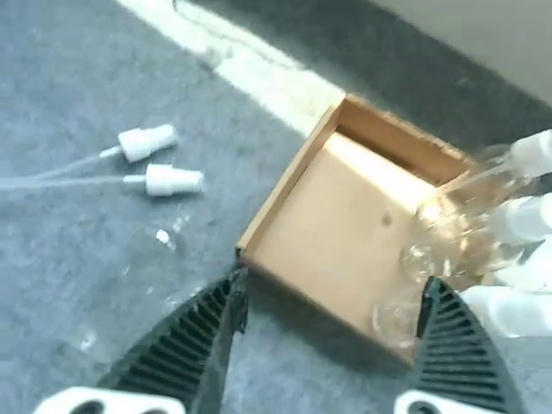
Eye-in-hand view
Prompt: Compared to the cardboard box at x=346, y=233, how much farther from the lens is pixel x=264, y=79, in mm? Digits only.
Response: 47

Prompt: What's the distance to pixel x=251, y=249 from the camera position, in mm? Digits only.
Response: 271

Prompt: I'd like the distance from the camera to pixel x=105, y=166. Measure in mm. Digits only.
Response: 299

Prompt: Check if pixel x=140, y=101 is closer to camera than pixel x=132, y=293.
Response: no

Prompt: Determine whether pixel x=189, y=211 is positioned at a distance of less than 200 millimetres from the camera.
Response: no

